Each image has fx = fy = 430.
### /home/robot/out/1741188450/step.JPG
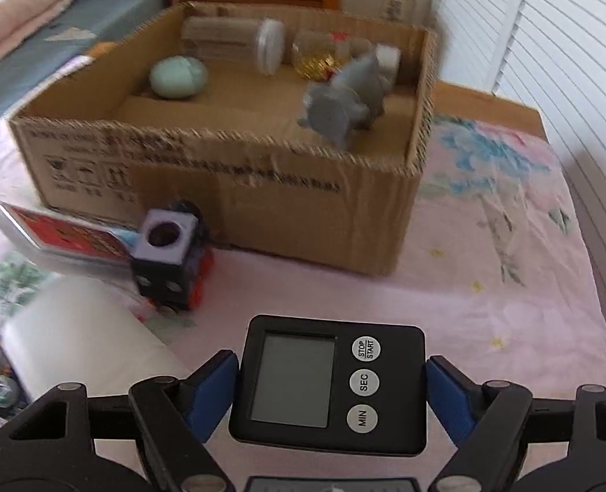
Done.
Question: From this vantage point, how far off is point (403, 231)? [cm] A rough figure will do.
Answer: 21 centimeters.

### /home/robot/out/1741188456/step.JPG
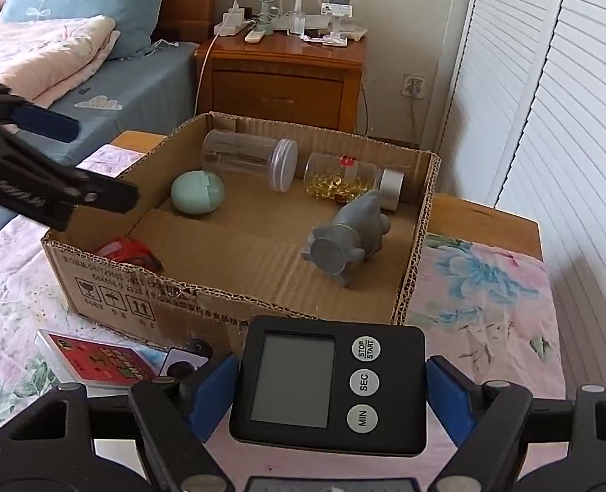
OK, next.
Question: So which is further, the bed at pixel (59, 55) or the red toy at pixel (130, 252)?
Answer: The bed.

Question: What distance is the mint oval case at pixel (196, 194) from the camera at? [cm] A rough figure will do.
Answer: 39 centimeters.

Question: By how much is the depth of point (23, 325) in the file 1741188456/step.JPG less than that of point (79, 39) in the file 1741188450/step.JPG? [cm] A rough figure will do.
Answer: 44 centimeters.

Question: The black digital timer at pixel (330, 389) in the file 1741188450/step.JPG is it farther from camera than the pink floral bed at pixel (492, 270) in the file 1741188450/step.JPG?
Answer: No.

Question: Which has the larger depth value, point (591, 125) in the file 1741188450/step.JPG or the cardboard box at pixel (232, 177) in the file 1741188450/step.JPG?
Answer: Point (591, 125) in the file 1741188450/step.JPG.

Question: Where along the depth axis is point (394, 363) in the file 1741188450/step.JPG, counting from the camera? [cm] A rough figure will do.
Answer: 13 centimeters.

